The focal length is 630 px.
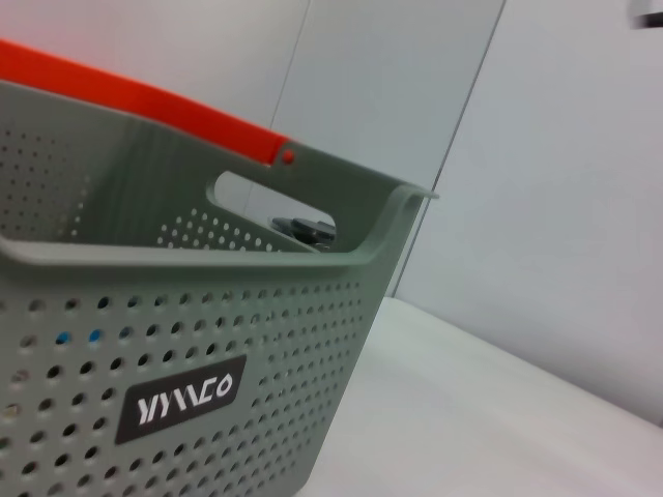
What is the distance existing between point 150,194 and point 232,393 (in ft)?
0.85

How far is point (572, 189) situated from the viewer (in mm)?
842

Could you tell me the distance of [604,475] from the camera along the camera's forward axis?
56.5 centimetres

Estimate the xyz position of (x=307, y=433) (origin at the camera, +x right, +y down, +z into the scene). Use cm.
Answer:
(-0.9, 9.5, 33.3)

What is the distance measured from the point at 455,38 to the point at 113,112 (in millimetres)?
530

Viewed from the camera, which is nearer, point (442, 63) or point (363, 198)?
point (363, 198)

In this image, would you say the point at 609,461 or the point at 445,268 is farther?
the point at 445,268

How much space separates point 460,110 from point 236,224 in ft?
1.83

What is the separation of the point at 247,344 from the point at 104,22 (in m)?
0.30

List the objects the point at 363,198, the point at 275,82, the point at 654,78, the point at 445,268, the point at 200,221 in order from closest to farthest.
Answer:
the point at 363,198, the point at 200,221, the point at 275,82, the point at 654,78, the point at 445,268

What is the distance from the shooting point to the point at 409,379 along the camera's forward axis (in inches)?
25.09

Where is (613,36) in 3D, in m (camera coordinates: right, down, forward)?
(0.370, -0.278, 0.817)

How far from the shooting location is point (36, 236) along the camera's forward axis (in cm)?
43.6

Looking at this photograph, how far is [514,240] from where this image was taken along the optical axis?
2.883ft

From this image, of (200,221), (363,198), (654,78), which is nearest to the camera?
(363,198)

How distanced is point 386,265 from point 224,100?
0.933ft

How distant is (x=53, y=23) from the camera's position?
411 millimetres

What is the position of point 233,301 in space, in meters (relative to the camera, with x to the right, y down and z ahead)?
(-0.033, 0.018, 0.227)

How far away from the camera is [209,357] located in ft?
0.75

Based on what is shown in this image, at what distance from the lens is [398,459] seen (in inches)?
18.27

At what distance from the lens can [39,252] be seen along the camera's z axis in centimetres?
15.6

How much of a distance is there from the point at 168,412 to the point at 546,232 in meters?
0.73
